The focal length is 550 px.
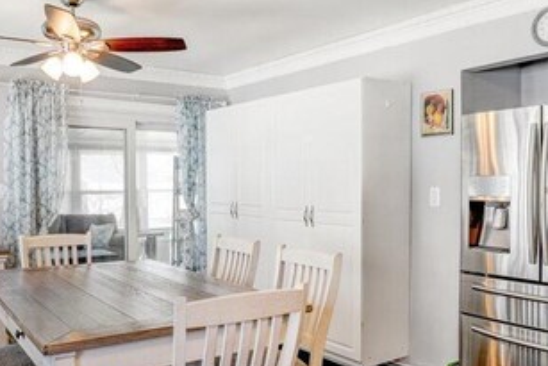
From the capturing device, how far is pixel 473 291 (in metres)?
3.32

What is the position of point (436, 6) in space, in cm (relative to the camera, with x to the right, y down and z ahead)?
(98, -108, 357)

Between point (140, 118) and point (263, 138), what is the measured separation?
53.6 inches

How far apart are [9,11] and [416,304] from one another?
3.23m

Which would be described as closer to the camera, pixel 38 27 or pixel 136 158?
pixel 38 27

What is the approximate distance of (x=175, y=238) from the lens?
5254 millimetres

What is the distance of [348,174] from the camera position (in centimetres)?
363

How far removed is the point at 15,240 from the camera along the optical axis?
4078 millimetres

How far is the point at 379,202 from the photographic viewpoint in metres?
3.67

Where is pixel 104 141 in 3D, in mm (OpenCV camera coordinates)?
(-1527, -367, 4824)

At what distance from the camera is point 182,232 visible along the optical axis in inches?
206

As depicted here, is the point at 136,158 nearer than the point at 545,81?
No

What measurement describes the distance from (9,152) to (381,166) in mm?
2769

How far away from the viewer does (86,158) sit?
4.71 meters

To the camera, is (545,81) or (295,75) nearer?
(545,81)

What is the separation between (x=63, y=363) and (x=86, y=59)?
1.68 m

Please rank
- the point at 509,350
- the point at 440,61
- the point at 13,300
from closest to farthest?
the point at 13,300 → the point at 509,350 → the point at 440,61

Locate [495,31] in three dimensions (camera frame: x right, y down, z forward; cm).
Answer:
(128, -89, 345)

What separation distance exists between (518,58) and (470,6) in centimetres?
44

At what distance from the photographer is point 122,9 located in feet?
11.0

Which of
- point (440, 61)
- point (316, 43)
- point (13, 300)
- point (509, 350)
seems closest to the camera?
point (13, 300)

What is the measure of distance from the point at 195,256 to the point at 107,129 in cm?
142

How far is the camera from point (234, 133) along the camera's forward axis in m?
4.60
